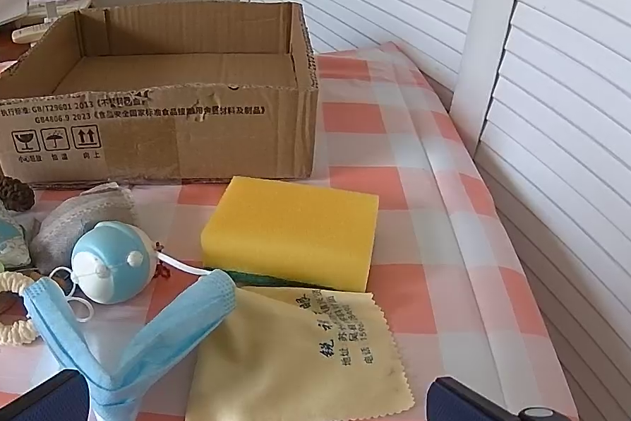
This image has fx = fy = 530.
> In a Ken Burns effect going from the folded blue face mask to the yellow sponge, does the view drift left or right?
right
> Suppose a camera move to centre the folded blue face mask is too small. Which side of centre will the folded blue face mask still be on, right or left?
left
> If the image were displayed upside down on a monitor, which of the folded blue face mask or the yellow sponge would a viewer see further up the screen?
the folded blue face mask
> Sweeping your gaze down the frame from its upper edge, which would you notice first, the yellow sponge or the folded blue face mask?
the yellow sponge
